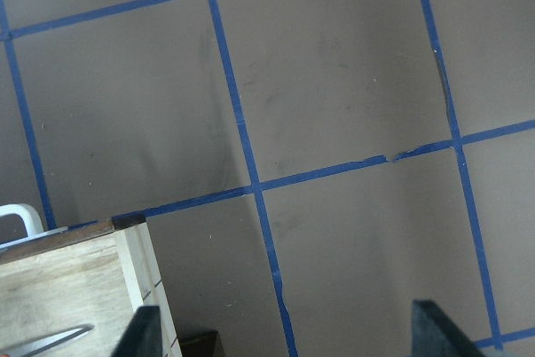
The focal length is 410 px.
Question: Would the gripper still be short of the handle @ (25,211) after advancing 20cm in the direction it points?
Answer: No.

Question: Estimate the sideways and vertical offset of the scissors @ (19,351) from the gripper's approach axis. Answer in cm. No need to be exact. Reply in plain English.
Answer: The sideways and vertical offset from the gripper's axis to the scissors @ (19,351) is 22cm left and 13cm down.

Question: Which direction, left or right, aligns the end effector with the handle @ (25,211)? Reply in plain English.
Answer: To center on the handle @ (25,211), the arm must translate left.

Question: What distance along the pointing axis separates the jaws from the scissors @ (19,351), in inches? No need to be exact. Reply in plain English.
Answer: Projected onto the approach axis, the distance from the fingertips to the scissors @ (19,351) comes to 7in.

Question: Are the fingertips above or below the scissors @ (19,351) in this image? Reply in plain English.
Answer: In the image, the fingertips are above the scissors @ (19,351).

